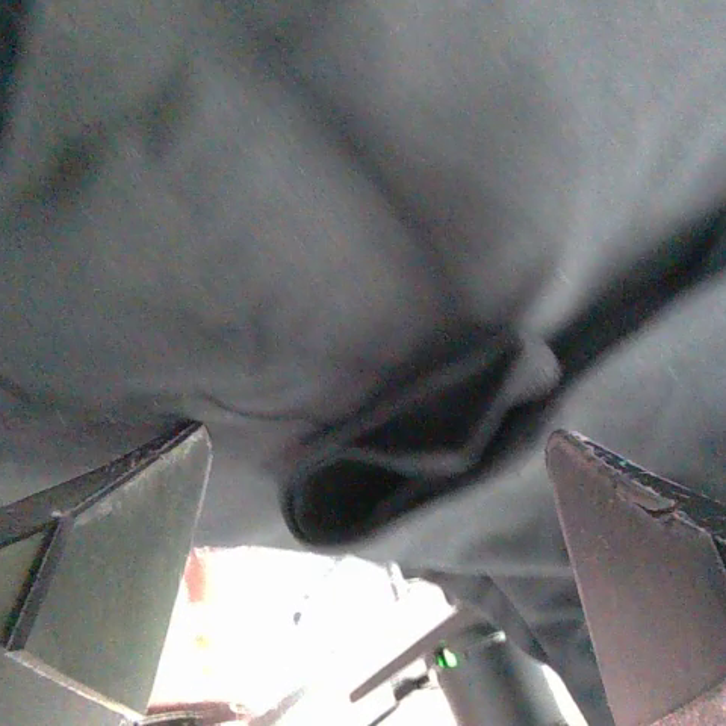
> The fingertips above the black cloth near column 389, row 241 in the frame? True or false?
false
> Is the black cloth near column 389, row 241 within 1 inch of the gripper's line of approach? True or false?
false
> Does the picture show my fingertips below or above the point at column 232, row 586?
above
